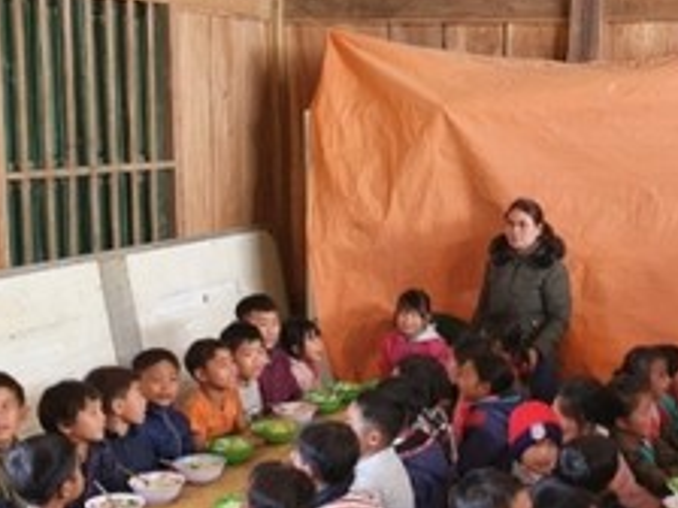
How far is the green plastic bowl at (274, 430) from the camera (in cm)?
493.4
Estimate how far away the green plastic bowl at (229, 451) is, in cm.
467.2
